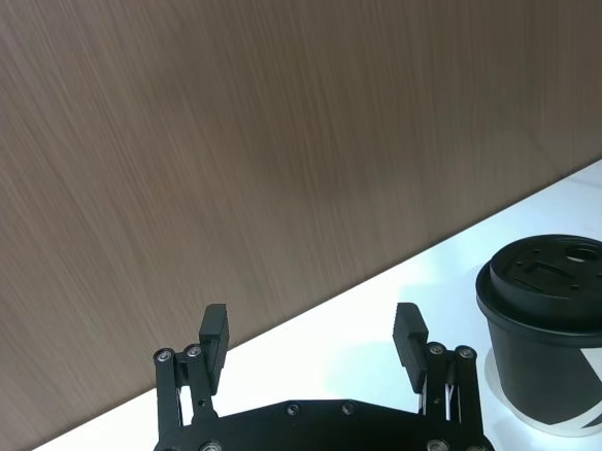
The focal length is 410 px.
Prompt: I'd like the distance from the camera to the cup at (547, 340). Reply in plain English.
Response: The cup at (547, 340) sits about 0.209 m away.

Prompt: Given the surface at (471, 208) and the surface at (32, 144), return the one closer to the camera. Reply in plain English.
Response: I'd say the surface at (32, 144).

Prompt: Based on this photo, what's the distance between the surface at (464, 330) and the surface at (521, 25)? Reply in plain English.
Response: I'd say 0.352 m.

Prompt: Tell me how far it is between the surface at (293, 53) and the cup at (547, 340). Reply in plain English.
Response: Roughly 0.293 m.

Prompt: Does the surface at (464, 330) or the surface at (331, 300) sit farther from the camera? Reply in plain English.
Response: The surface at (331, 300) is farther.

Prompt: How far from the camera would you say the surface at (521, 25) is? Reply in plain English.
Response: That's 0.462 m.

